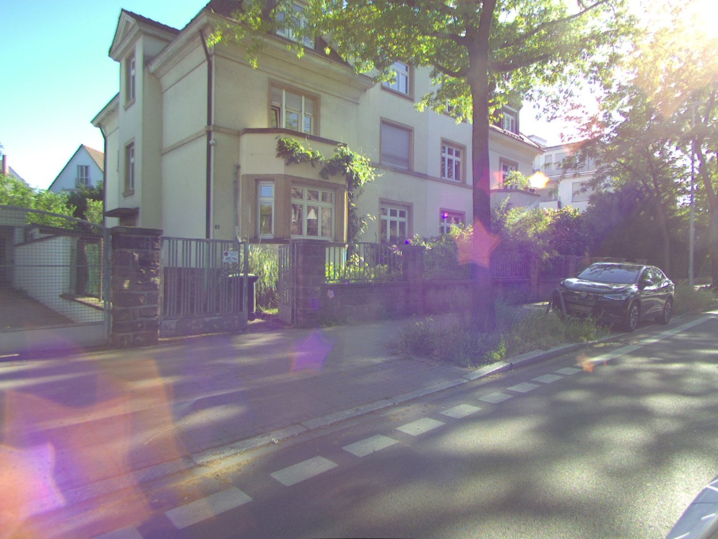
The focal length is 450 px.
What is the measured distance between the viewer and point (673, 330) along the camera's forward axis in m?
10.8

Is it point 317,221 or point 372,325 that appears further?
point 317,221

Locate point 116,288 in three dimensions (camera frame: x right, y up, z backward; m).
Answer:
(-3.76, -0.28, -6.96)

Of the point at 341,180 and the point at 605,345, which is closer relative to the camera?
the point at 605,345

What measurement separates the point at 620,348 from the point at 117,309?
28.6 ft

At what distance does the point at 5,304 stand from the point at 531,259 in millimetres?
16296

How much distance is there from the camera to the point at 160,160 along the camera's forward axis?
16.2 metres

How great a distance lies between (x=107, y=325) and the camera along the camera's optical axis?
7461mm

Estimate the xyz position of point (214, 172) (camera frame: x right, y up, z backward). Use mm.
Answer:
(-4262, 2736, -13118)

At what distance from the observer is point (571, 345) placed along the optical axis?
812 cm

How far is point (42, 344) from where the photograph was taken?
6.42 meters

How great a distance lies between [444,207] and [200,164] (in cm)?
1133

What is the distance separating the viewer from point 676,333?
10.3m

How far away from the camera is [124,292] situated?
6927 mm

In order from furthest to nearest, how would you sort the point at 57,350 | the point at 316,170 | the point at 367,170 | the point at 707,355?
the point at 367,170
the point at 316,170
the point at 707,355
the point at 57,350

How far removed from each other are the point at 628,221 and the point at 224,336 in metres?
26.4

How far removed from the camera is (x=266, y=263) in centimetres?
1207

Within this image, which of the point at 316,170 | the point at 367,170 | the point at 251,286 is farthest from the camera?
the point at 367,170

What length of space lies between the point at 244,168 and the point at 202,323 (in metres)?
6.72

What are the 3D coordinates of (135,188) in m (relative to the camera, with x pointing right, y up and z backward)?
(-8.15, 2.84, -16.27)

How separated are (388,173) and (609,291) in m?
9.91

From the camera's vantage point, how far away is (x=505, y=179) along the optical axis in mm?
23088

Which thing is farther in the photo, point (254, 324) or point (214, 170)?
point (214, 170)
